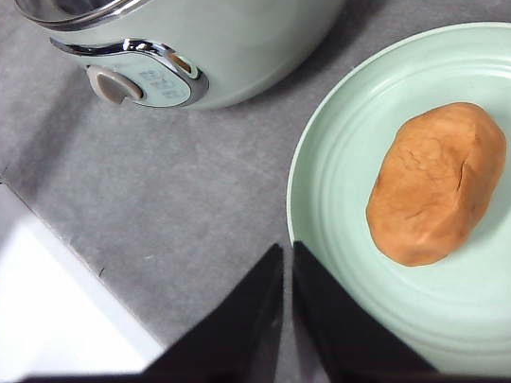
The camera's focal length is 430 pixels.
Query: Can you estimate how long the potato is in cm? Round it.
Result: ~9 cm
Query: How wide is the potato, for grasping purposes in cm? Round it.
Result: ~6 cm
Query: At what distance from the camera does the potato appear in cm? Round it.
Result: ~21 cm
